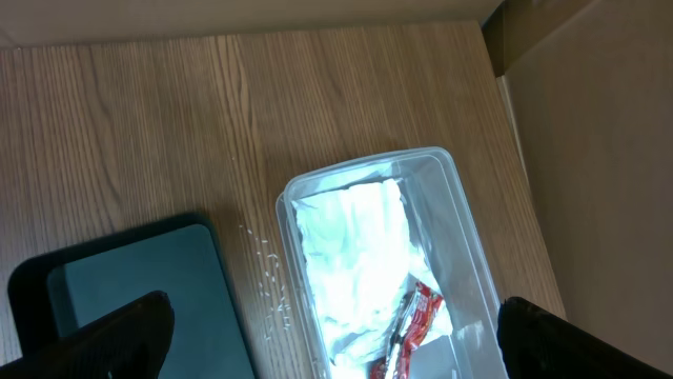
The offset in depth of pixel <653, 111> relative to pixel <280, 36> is -9.7 cm.
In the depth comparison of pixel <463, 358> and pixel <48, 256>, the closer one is pixel <48, 256>.
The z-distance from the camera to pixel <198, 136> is 41.0 cm.
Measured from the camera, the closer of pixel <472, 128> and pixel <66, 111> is pixel <66, 111>.
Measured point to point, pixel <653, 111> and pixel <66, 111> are 64.5 cm apart.
